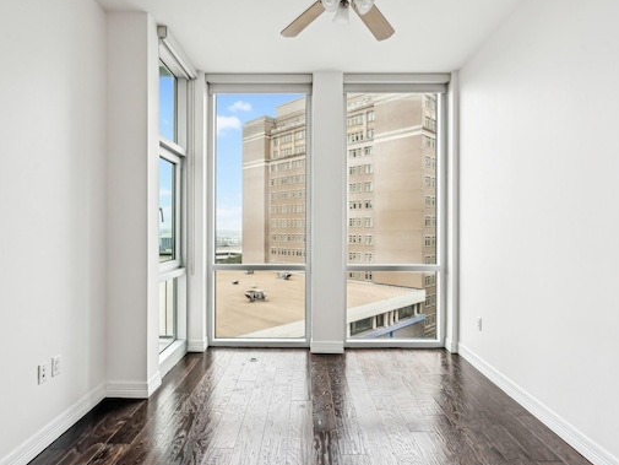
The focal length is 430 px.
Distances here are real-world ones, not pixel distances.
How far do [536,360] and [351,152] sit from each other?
2541mm

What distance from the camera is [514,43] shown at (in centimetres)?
303

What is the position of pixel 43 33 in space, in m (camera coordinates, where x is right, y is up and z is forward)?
(-1.42, 1.06, 2.28)

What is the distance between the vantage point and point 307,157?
4.44 m

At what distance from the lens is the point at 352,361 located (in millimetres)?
3873

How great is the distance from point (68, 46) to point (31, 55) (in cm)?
39

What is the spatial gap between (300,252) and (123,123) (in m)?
2.11

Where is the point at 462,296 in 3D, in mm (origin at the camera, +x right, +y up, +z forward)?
(1438, -600, 4059)

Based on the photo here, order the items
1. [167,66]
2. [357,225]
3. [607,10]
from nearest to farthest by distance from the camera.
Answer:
[607,10] → [167,66] → [357,225]

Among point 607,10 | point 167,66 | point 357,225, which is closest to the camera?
point 607,10

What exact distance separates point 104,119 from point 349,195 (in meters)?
2.37

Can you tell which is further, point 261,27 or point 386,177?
point 386,177

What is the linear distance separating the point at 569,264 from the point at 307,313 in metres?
2.57

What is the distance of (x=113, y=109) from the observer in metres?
2.98

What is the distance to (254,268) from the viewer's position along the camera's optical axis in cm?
438

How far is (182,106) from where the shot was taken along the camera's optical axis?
409 cm

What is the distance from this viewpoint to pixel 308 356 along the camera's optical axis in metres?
4.03

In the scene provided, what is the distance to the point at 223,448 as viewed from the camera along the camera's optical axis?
226 cm

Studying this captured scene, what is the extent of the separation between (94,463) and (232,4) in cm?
285

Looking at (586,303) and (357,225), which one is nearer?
(586,303)

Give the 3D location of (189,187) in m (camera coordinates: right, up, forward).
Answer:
(-1.16, 0.44, 4.14)

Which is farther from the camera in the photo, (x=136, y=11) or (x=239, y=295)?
(x=239, y=295)

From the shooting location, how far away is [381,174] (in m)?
4.43
